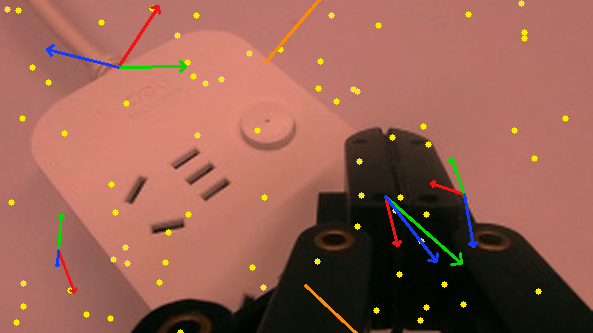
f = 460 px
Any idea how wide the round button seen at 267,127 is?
14 millimetres
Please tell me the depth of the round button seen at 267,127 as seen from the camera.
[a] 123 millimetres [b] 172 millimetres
[a] 123 millimetres
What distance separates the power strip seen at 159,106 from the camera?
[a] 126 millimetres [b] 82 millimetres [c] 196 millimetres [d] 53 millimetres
[a] 126 millimetres
